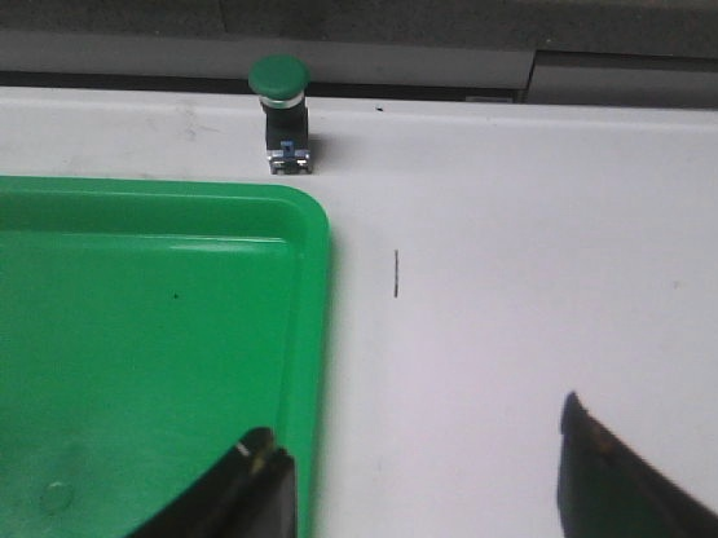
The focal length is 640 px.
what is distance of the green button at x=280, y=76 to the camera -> 0.405 meters
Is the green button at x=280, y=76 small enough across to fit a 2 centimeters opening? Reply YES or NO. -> NO
